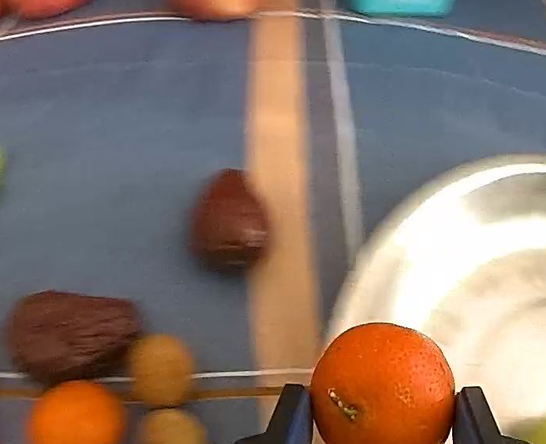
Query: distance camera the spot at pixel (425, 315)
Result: about 19.1 cm
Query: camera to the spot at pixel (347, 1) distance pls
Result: about 30.3 cm
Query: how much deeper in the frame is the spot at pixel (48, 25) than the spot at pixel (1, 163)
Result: about 5.9 cm
